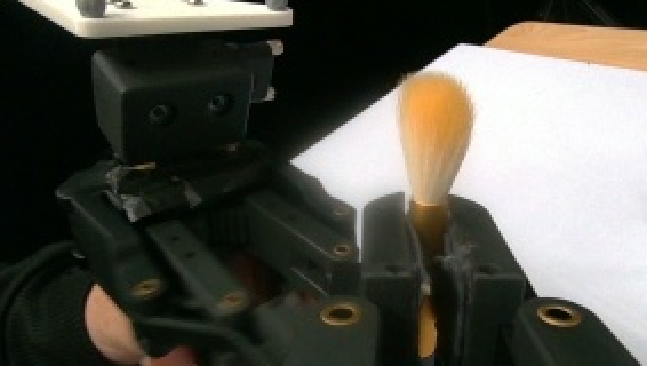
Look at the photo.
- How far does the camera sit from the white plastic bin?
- I don't see any white plastic bin in this image.
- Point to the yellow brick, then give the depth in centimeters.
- This image doesn't seem to have a yellow brick in it.
